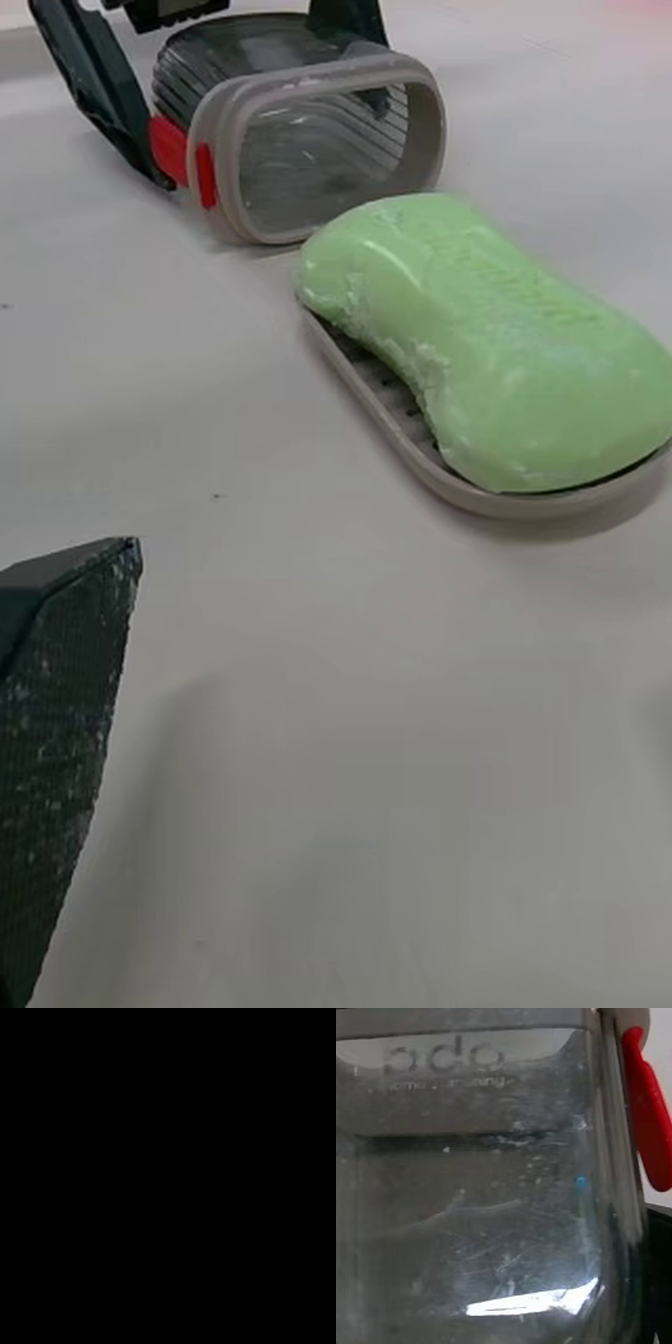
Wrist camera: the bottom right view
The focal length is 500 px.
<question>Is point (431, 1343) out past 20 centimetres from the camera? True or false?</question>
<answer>False</answer>
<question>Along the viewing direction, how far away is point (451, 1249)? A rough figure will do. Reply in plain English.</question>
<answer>Somewhere near 8 centimetres.</answer>
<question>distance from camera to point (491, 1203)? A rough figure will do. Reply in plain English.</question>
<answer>Roughly 8 centimetres from the viewpoint.</answer>
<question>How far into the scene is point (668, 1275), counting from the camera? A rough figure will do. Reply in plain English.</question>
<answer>It's about 9 centimetres away.</answer>
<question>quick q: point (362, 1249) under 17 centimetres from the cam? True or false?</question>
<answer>True</answer>
